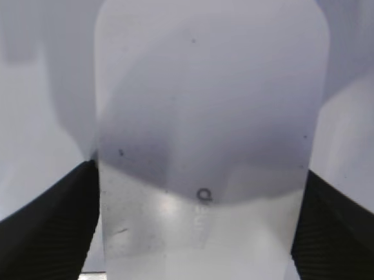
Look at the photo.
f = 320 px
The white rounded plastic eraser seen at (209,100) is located 2 in from the end effector's fingertips.
